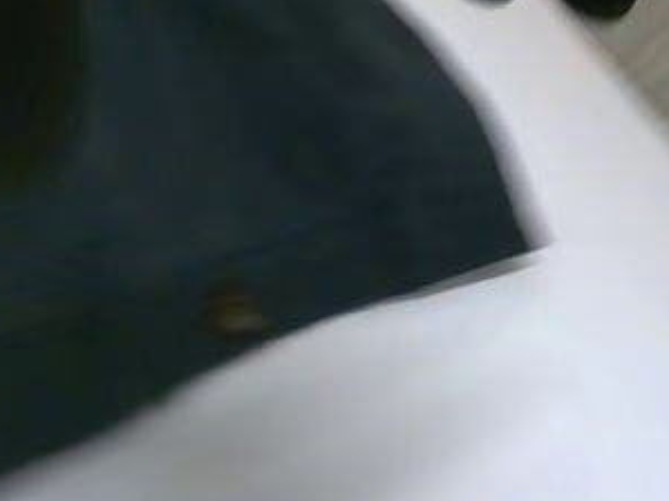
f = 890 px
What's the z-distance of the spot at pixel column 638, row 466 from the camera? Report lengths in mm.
428 millimetres or so.

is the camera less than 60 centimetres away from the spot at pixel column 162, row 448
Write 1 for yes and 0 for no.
1

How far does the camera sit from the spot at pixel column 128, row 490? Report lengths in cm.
Roughly 29.1 centimetres from the viewpoint.

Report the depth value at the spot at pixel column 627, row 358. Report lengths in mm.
Around 478 millimetres.

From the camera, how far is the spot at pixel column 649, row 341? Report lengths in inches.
19.7 inches, roughly.

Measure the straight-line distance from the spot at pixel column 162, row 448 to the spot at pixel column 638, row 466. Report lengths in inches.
That's roughly 9.5 inches.

